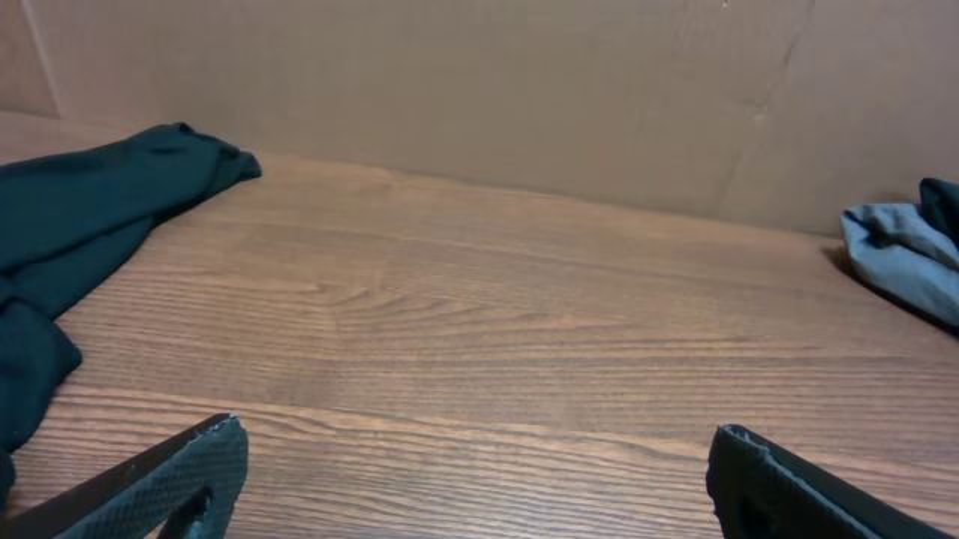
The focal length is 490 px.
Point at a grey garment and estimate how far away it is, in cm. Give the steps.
Pixel: (904, 253)
Edge pixels: (889, 293), (927, 221)
Span in pixels = sqrt((927 - 889)^2 + (293 - 221)^2) = 81 px
Physical span: about 9.0 cm
Distance = focal length * physical span / span in pixels = 490 * 9.0 / 81 = 54.4 cm
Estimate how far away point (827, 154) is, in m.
0.62
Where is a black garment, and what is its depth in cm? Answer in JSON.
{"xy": [84, 199], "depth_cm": 38.0}
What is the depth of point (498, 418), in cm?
30.5
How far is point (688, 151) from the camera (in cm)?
61.3
